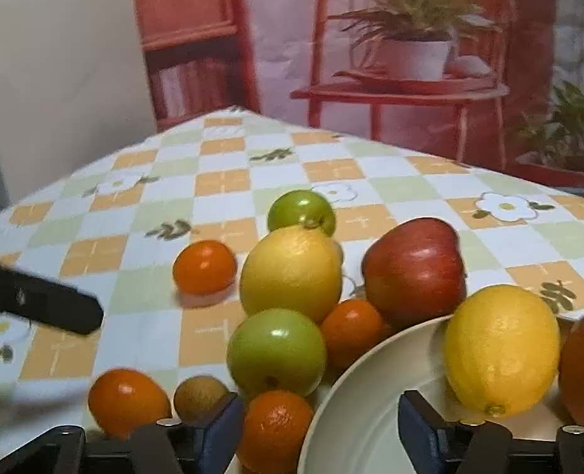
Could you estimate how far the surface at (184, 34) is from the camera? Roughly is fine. Approx. 81cm
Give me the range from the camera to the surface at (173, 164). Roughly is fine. Approx. 52cm
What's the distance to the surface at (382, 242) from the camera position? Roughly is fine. Approx. 25cm
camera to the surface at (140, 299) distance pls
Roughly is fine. Approx. 31cm
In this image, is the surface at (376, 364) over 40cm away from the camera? No
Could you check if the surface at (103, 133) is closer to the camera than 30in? No
